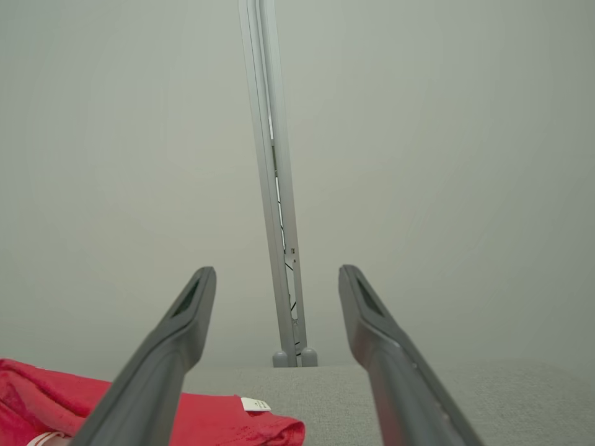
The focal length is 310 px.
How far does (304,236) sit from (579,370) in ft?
2.231

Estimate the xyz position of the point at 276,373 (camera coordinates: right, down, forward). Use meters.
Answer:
(-0.033, 0.226, 0.461)

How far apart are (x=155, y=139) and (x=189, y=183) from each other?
123 mm

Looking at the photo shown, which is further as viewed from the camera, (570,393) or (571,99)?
(571,99)

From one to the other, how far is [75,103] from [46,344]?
631 millimetres

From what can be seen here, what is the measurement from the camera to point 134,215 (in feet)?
2.268

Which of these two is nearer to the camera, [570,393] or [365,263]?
[570,393]

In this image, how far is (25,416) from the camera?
0.845 feet

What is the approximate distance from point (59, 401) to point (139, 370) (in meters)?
0.308

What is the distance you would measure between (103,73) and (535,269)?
3.374 ft

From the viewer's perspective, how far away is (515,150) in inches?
25.27

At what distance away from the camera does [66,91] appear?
651 mm

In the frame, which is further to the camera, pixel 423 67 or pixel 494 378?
pixel 423 67

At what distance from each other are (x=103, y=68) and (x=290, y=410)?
762 mm

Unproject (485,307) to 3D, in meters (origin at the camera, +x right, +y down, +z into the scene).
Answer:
(0.406, 0.184, 0.694)

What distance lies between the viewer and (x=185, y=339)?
7.8 cm

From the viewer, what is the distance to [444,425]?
59mm

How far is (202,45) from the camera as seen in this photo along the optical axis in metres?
0.632

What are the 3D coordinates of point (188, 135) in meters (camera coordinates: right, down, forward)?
(-0.241, -0.193, 0.662)

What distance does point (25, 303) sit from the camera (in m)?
0.737

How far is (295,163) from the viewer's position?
66.8cm
